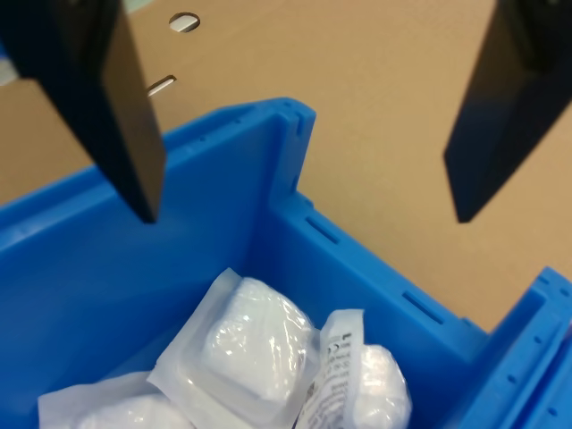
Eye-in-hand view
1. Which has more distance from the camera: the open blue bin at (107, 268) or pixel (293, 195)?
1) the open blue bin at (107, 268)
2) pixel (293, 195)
2
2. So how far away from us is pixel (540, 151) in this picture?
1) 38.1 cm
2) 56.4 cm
1
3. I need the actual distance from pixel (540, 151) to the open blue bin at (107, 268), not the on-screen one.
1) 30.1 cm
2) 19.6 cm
1
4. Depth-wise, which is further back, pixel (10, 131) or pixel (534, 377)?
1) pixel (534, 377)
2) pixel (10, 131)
2
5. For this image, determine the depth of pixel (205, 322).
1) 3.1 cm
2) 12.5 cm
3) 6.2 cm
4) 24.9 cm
4
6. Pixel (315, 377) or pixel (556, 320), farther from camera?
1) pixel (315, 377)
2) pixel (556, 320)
1
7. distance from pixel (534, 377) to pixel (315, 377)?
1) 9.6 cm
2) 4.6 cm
1
